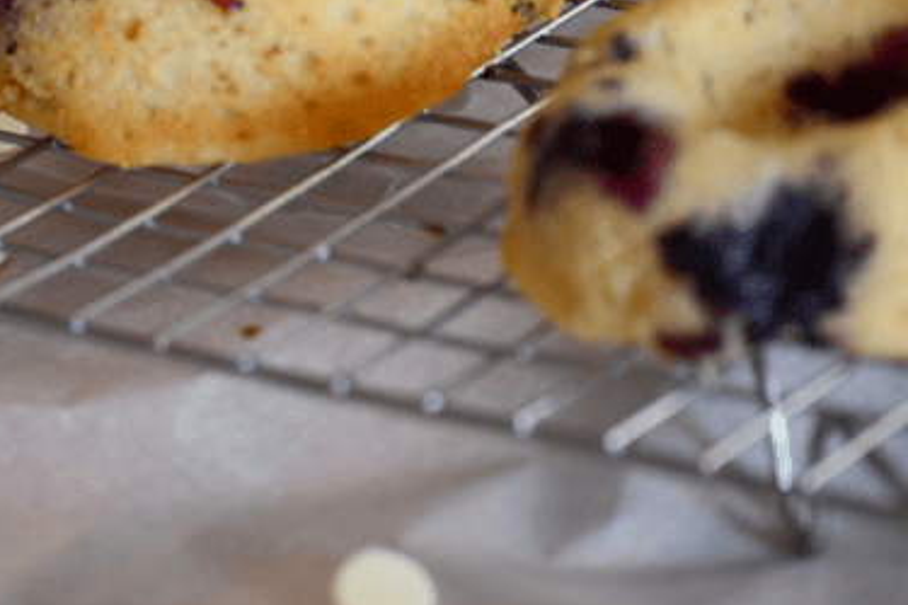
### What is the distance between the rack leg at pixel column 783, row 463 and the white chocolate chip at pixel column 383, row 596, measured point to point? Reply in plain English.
Looks like 4.3 cm.

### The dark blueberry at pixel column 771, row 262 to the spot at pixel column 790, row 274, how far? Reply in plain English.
About 0.2 cm.

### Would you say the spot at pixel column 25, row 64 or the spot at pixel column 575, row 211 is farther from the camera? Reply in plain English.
It's the spot at pixel column 25, row 64.

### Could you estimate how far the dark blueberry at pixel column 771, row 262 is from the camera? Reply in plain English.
About 22.0 cm from the camera.

